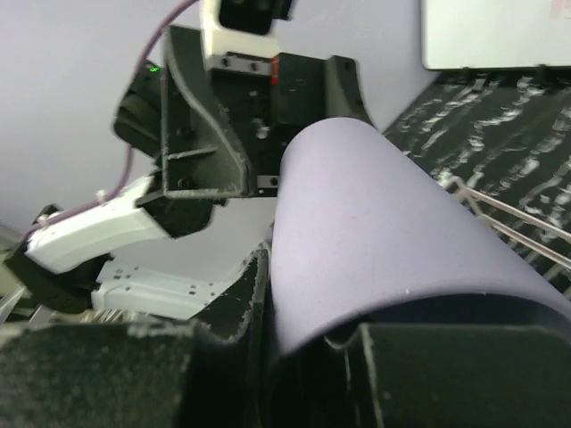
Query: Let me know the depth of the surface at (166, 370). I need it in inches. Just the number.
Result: 1.4
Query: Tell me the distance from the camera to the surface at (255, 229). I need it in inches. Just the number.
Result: 33.5
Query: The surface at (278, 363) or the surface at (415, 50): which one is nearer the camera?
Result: surface at (278, 363)
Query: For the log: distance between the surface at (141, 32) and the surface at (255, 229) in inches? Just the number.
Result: 18.3
